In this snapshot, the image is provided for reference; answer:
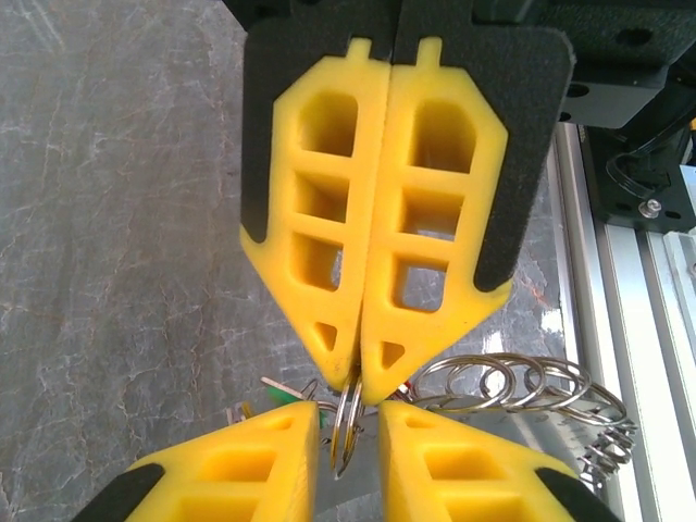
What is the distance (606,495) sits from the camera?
0.22 meters

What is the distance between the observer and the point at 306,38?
69 millimetres

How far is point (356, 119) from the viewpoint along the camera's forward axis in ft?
0.24

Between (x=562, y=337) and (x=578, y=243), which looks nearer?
(x=562, y=337)

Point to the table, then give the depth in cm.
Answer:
(132, 218), 27.8 cm

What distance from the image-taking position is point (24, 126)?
310mm

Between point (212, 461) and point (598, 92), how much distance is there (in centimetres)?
11.1

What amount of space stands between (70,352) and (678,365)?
0.35 meters

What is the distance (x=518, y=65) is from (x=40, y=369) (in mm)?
264

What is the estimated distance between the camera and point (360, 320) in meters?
0.08

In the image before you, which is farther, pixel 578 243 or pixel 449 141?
pixel 578 243

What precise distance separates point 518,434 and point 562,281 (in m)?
0.19

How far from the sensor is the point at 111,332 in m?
0.24

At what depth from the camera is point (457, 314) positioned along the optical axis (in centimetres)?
7.3

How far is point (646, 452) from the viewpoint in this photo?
0.751 feet

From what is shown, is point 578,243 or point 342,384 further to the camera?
point 578,243

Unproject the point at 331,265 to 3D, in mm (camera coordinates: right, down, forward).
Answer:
(-2, 1, 92)

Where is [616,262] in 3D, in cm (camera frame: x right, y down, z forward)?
(18.6, 0.0, 28.9)
